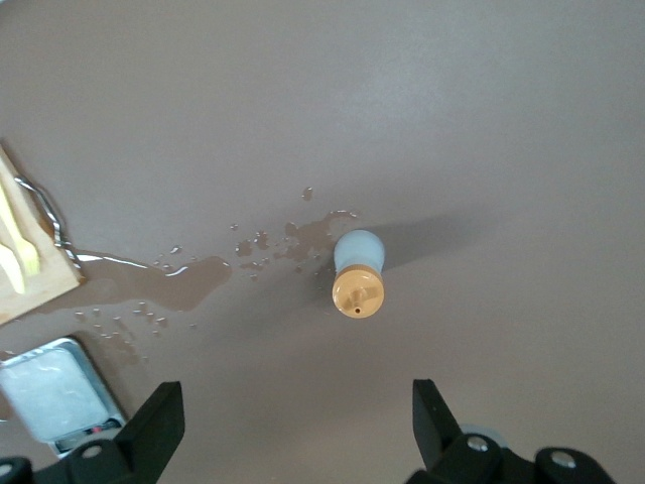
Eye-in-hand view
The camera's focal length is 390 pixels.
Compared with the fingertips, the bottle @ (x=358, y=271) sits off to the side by 0.047 meters to the right.
